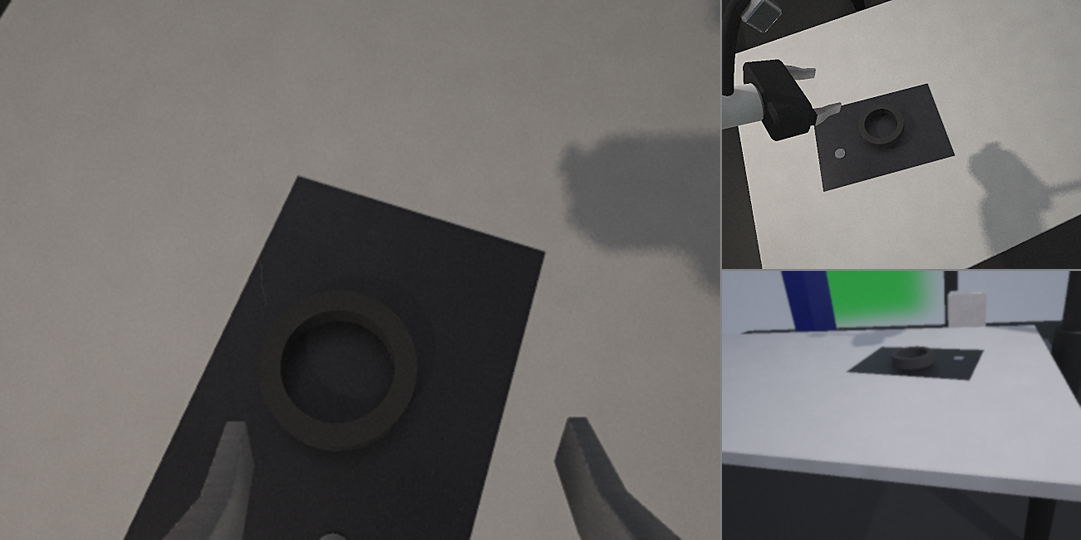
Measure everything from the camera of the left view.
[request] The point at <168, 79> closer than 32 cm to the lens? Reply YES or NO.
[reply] NO
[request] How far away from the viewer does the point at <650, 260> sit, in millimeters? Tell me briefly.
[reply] The point at <650, 260> lies at roughly 428 mm from the camera.
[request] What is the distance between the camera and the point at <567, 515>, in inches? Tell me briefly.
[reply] The depth of the point at <567, 515> is 14.1 in.
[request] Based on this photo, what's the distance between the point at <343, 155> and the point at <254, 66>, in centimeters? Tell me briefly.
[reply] The distance of the point at <343, 155> from the point at <254, 66> is about 12.7 cm.
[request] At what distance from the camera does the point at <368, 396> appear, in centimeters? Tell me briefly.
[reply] The point at <368, 396> has a depth from the camera of 38.9 cm.
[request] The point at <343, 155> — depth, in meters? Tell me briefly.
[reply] Looking through the camera, the point at <343, 155> is about 0.470 m away.
